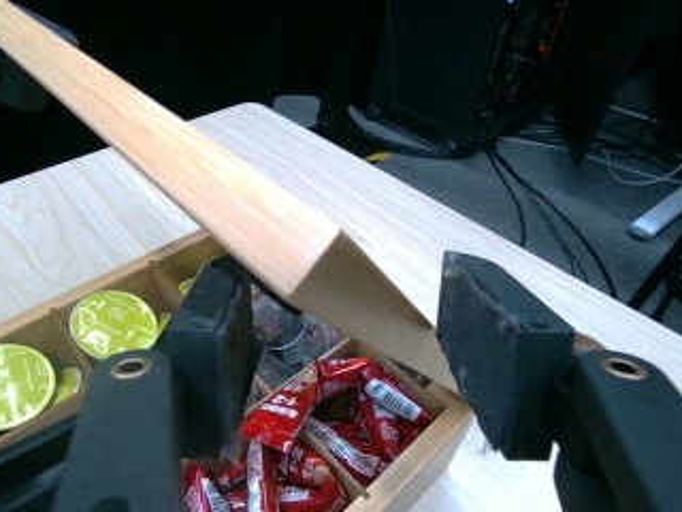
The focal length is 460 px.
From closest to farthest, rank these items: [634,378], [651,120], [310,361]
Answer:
[634,378]
[310,361]
[651,120]

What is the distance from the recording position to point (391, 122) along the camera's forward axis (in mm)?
1854

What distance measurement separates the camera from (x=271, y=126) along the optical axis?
2.095 ft

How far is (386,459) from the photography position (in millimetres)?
246

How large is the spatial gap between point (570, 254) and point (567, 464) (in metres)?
1.54

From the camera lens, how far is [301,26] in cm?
153.2

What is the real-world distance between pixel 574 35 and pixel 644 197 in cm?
67.4

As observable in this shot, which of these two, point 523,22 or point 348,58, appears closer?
point 348,58

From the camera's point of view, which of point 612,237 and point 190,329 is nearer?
point 190,329

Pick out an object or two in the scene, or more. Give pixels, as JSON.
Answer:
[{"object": "lid", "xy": [175, 161]}]

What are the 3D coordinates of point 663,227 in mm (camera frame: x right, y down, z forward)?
(1047, -94, 1583)

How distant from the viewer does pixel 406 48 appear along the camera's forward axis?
1654 mm

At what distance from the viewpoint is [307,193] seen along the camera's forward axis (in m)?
0.52

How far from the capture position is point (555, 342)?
0.07 metres

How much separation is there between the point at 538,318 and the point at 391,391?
20.5cm

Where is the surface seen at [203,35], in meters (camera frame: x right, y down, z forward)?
(-0.339, -0.544, 1.113)

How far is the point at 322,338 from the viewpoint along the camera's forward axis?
295mm

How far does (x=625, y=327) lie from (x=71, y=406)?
42.5 cm
